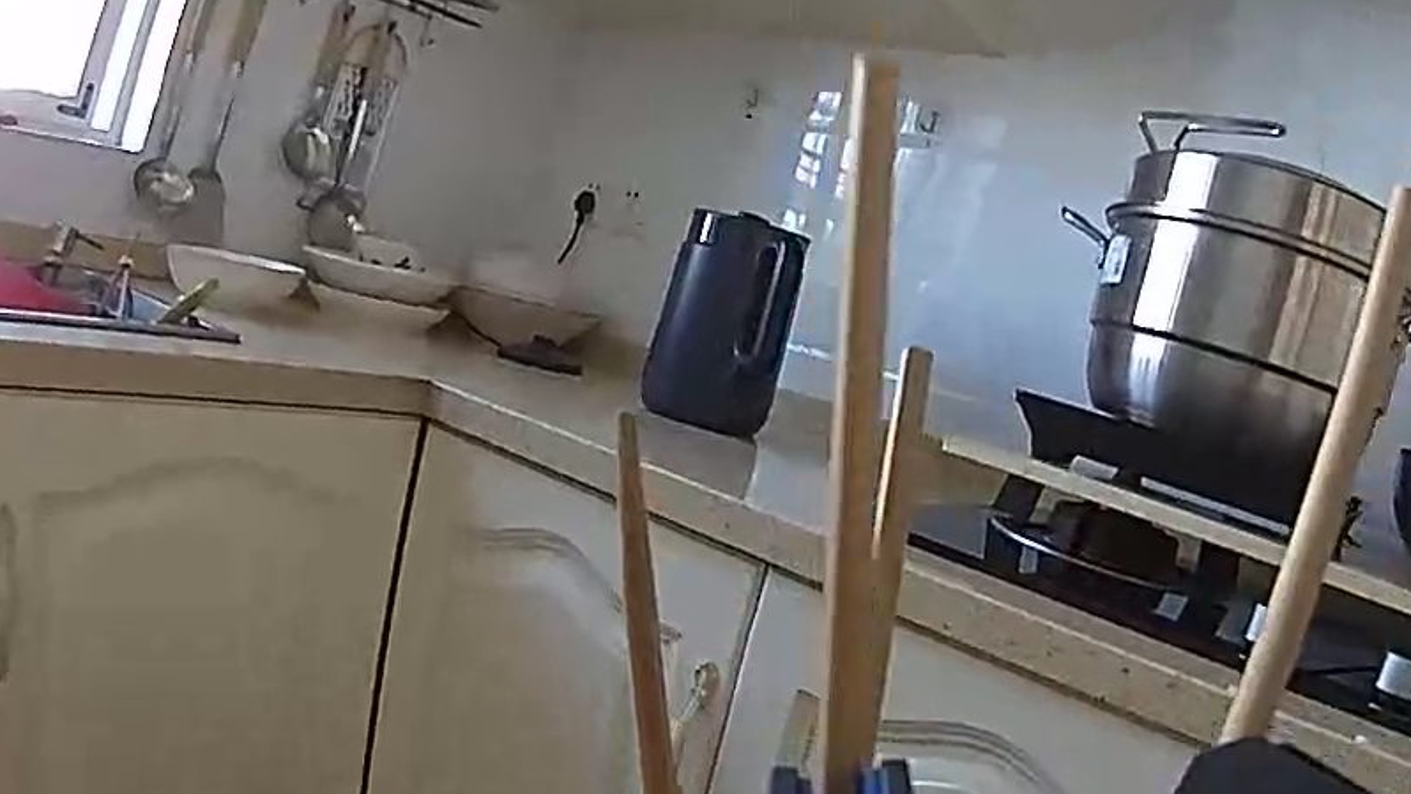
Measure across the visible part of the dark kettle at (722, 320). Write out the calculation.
Real size: about 14.0 cm
Edge pixels: (662, 306), (789, 337)
Size in the image = sqrt((789 - 662)^2 + (337 - 306)^2) = 131 px
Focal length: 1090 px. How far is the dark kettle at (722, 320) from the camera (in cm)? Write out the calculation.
Depth = focal length * real size / size in the image = 1090 * 14.0 / 131 = 116.5 cm
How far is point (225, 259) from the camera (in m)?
1.084
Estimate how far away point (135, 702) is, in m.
0.784
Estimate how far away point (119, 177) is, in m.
1.104
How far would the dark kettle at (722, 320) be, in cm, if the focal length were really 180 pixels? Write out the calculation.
Depth = focal length * real size / size in the image = 180 * 14.0 / 131 = 19.2 cm
